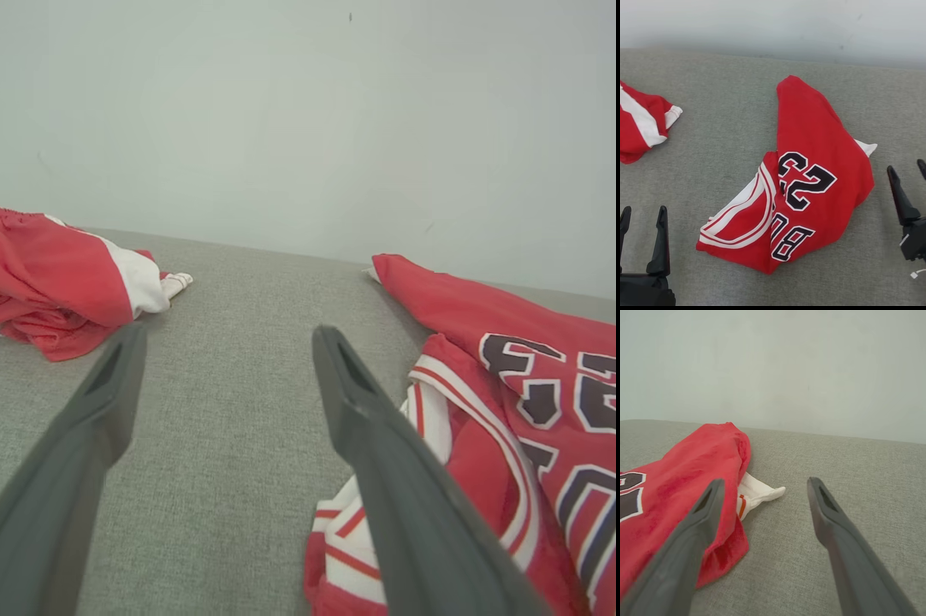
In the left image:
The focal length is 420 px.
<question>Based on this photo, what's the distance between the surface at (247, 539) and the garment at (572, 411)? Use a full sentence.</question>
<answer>The straight-line distance between the surface at (247, 539) and the garment at (572, 411) is 168 millimetres.</answer>
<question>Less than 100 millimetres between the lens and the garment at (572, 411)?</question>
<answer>No</answer>
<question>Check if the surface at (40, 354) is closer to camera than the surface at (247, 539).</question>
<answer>No</answer>
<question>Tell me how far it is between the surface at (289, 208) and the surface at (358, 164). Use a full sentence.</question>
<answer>Measured in 3D, the distance from the surface at (289, 208) to the surface at (358, 164) is 112 millimetres.</answer>
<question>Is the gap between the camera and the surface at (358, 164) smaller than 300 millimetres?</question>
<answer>No</answer>
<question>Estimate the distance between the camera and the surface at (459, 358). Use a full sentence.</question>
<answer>The surface at (459, 358) has a depth from the camera of 277 millimetres.</answer>
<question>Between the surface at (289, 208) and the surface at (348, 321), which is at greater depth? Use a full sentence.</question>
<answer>Measured from the camera, the farther of the surface at (289, 208) and the surface at (348, 321) is the surface at (289, 208).</answer>
